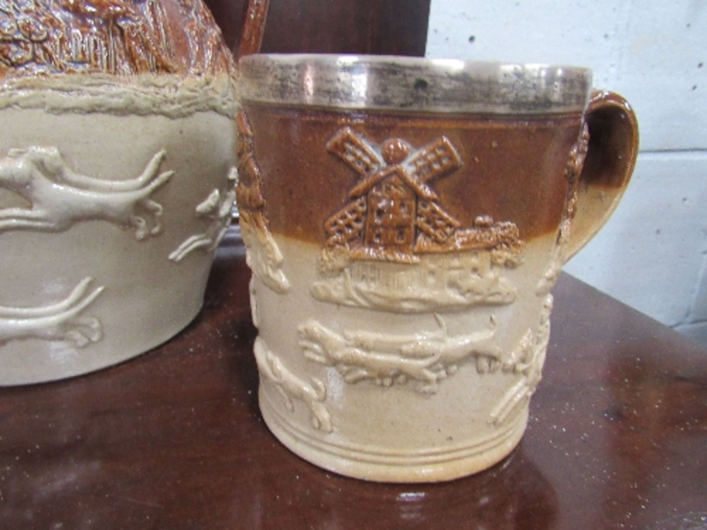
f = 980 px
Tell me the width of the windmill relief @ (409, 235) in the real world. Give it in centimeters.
~6.3cm
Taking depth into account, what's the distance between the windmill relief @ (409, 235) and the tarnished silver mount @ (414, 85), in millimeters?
~39mm
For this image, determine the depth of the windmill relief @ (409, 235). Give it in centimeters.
~25.7cm
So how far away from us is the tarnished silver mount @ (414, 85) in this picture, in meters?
~0.244m
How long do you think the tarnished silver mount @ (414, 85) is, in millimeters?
~88mm
